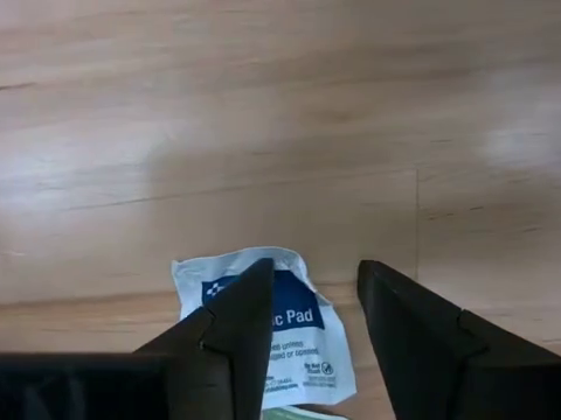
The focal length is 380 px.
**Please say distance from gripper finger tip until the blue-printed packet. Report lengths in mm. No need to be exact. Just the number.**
25

